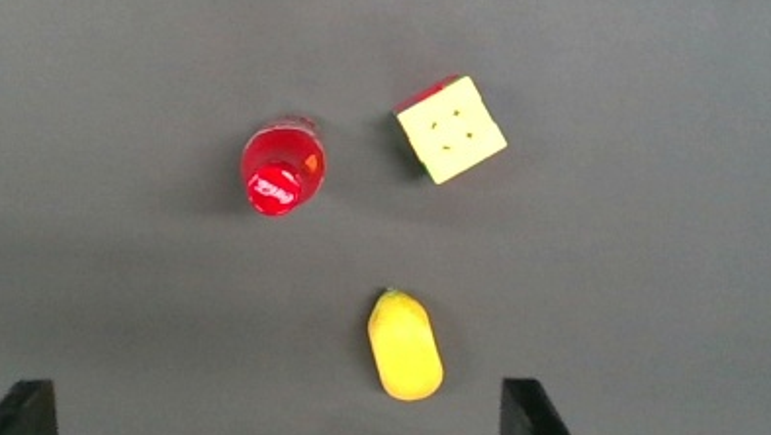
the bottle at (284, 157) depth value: 0.424 metres
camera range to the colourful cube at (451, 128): 0.520 metres
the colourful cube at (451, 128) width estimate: 0.057 metres
